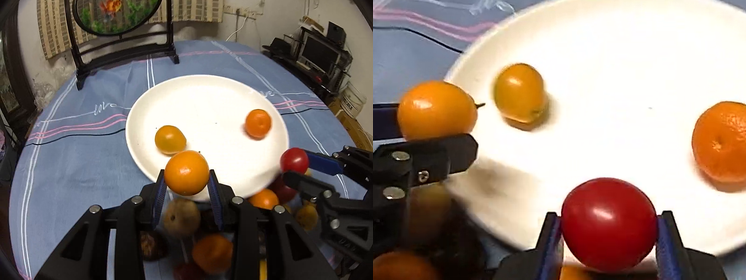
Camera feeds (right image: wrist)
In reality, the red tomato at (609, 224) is 29 millimetres wide.
